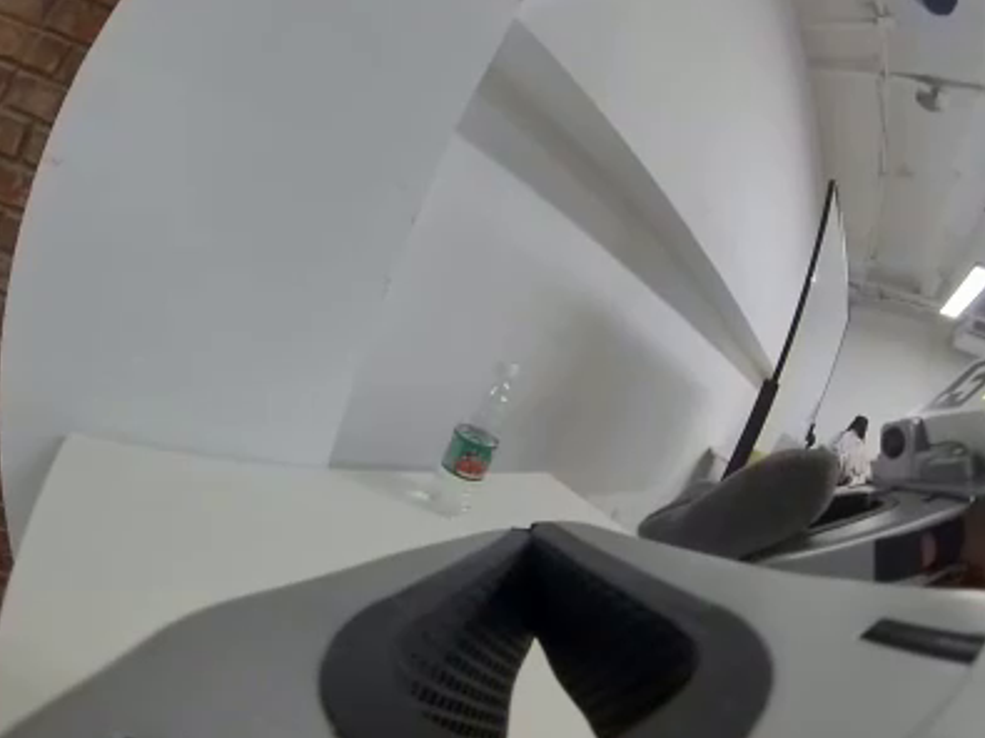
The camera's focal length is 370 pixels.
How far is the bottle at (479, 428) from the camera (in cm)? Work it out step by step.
Actual span ≈ 22.7 cm
Endpoints: (444, 513), (508, 362)
Apparent span = sqrt((508 - 444)^2 + (513 - 362)^2) = 164 px
Distance from the camera = focal length * actual span / apparent span = 370 * 22.7 / 164 = 51.2 cm
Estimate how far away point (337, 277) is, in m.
0.414
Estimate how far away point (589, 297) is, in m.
0.996
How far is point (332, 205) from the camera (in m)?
0.386
